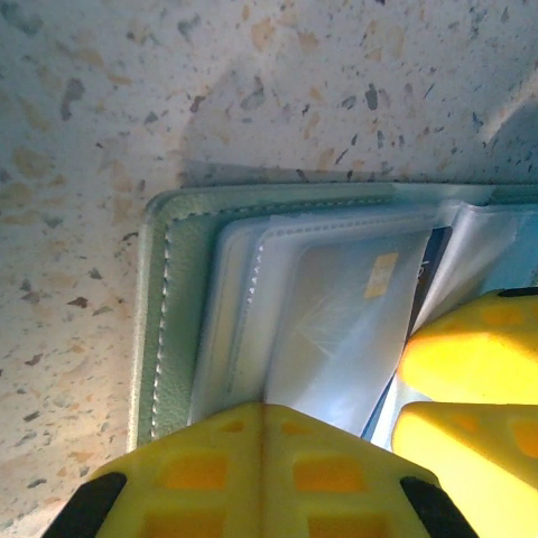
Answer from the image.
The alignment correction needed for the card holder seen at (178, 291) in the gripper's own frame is 0.014m to the left and 0.036m up.
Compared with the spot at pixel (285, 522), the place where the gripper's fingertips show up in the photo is higher.
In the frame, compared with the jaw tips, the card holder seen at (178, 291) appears higher.
